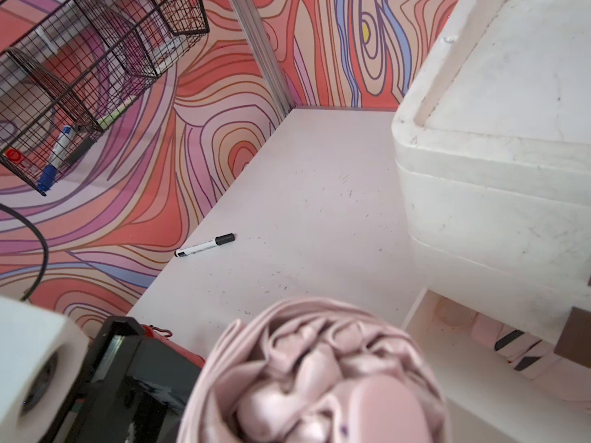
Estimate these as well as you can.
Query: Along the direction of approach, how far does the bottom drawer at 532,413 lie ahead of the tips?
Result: ~142 millimetres
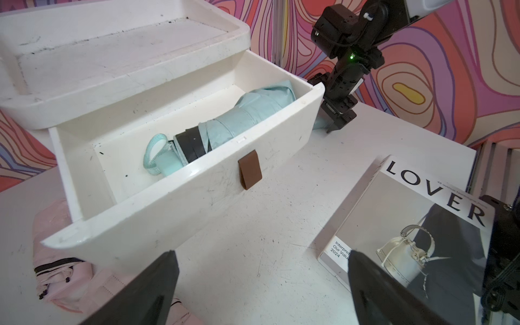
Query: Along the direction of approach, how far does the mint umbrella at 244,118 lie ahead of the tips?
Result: ~132 millimetres
